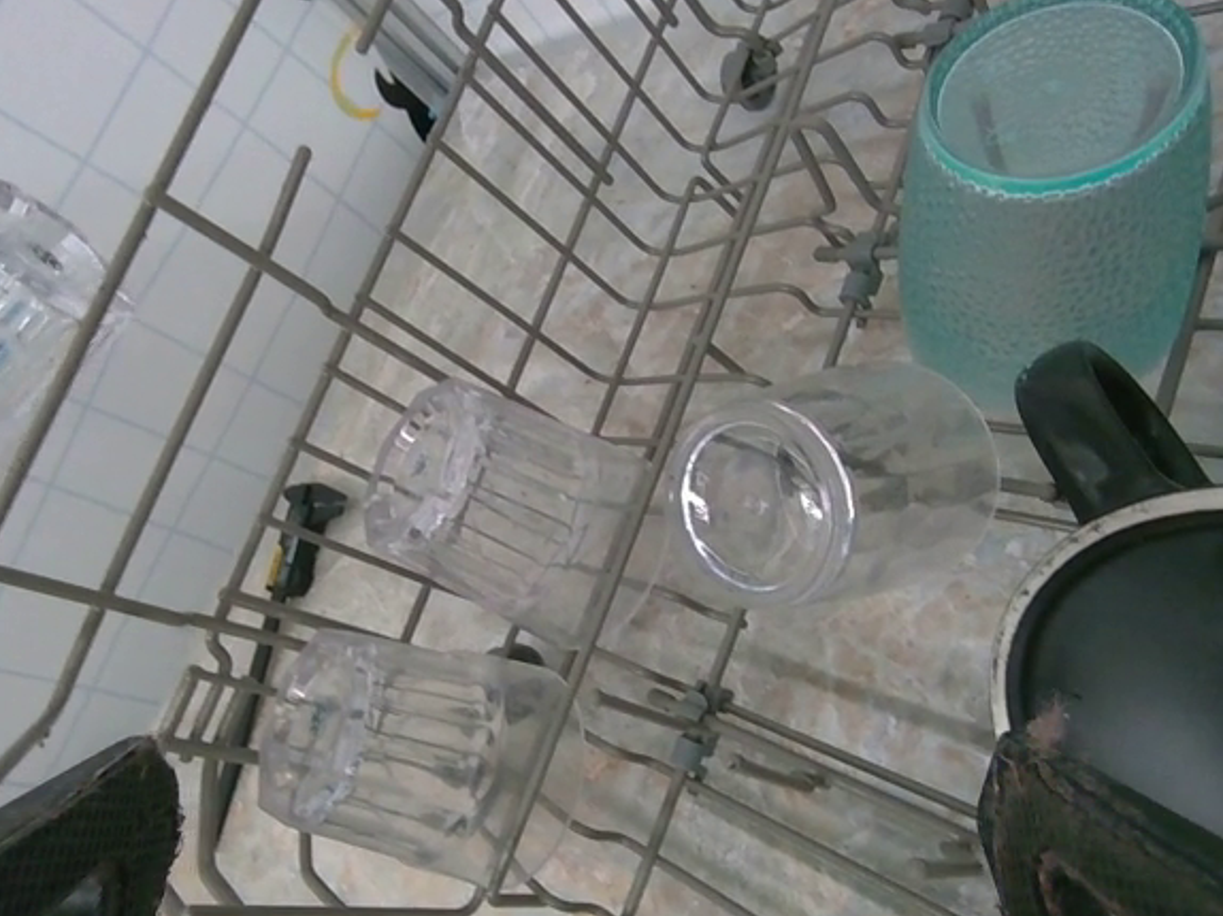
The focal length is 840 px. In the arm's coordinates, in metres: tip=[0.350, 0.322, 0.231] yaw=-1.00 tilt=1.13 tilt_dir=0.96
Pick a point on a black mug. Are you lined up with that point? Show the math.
Black mug: at (1126, 627)
Spot straight below the gripper: (1050, 891)
Error right in the picture ≈ 0.050 m
Error up in the picture ≈ 0.033 m
Picture right, in the arm's axes = (cos(yaw), sin(yaw)) = (cos(-1.00), sin(-1.00)) = (0.540, -0.841)
Picture up, in the arm's axes = (-sin(yaw), cos(yaw)) = (0.841, 0.540)
Move = error right × picture right + error up × picture up = 0.050 × (0.540, -0.841) + 0.033 × (0.841, 0.540) = (0.055, -0.024) m
Target = tip + move = (0.350, 0.322) + (0.055, -0.024) = (0.405, 0.298) m
Length of the move = √(0.055² + (-0.024)²) = 0.060 m
Lined up (within 0.02 m)? 0.060 ≥ 0.02, so no
